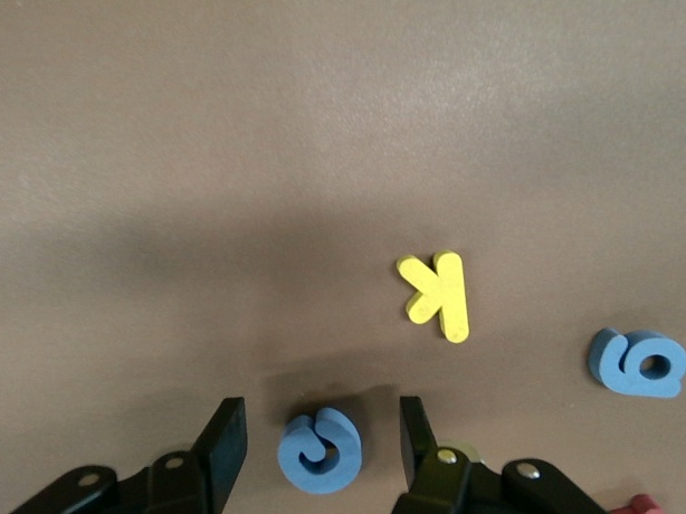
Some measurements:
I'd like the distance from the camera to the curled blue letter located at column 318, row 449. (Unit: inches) about 6.3 in
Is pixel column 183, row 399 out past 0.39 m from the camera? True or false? false
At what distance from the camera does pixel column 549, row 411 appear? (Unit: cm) about 16.8 cm
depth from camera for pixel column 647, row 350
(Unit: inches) about 6.1 in
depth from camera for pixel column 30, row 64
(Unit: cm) about 14.5 cm
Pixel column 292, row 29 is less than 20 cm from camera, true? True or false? true
